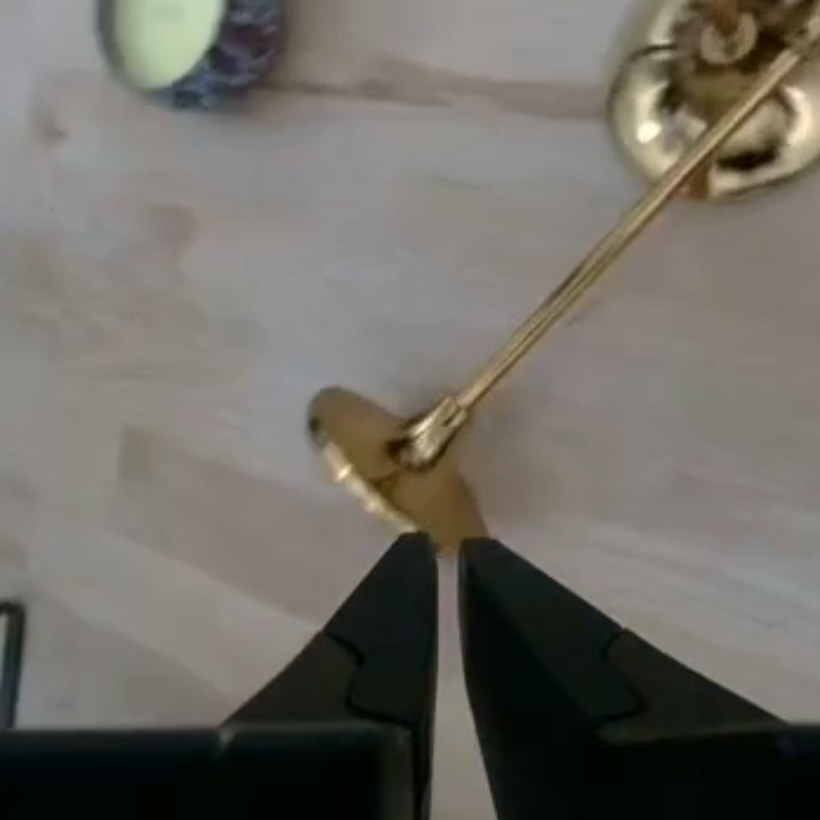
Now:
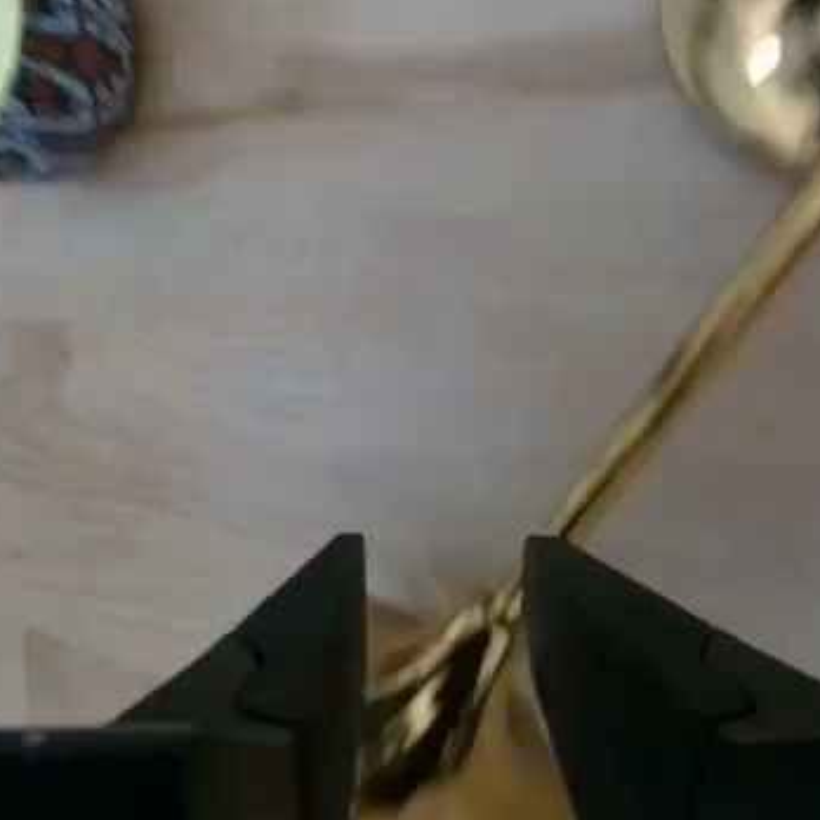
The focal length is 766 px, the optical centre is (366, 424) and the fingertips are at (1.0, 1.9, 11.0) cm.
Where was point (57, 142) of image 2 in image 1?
[221, 89]
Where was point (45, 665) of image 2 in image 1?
[137, 454]
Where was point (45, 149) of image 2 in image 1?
[212, 93]
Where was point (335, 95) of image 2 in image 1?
[406, 91]
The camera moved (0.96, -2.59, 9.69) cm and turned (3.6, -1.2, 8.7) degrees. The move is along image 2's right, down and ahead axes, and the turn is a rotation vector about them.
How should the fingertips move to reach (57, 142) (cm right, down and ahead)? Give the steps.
In image 1: (221, 89)
Lens distortion: small
With the camera's turn undone = (221, 89) rotated by (-3.6, 1.2, -8.7) degrees = (197, 170)
Parallax in x = 197 - 57 = 140 px
Pixels from centre = 197 - 366 = -169 px
Depth = (focal length * move right - pixels from centre * move ahead) / parallax = (766 * 0.96 - (-169) * 9.69) / 140 = (735.36 - (-1637.61)) / 140 = 2372.97 / 140 = 16.9 cm
Right of the camera = (x - centre x) * depth / focal length = (57 - 366) * 16.9 / 766 = -6.8 cm
Down from the camera = (y - centre y) * depth / focal length = (142 - 424) * 16.9 / 766 = -6.2 cm
Offset = (right, down, depth) - fingertips = (-6.8, -6.2, 16.9) - (1.0, 1.9, 11.0) = (-7.8, -8.1, 5.9) cm
If I closed now, would that point be between the fingertips? no
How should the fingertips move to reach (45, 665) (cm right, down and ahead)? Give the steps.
In image 1: (137, 454)
Lens distortion: small
With the camera's turn undone = (137, 454) rotated by (-3.6, 1.2, -8.7) degrees = (164, 535)
Parallax in y = 535 - 665 = -130 px
Pixels from centre = 535 - 424 = 111 px
Depth = (focal length * move down - pixels from centre * move ahead) / parallax = (766 * (-2.59) - 111 * 9.69) / (-130) = (-1983.94 - 1075.59) / (-130) = -3059.53 / (-130) = 23.5 cm
Right of the camera = (x - centre x) * depth / focal length = (45 - 366) * 23.5 / 766 = -9.8 cm
Down from the camera = (y - centre y) * depth / focal length = (665 - 424) * 23.5 / 766 = 7.4 cm
Offset = (right, down, depth) - fingertips = (-9.8, 7.4, 23.5) - (1.0, 1.9, 11.0) = (-10.8, 5.5, 12.5) cm
If I closed now, would that point be between the fingertips? no
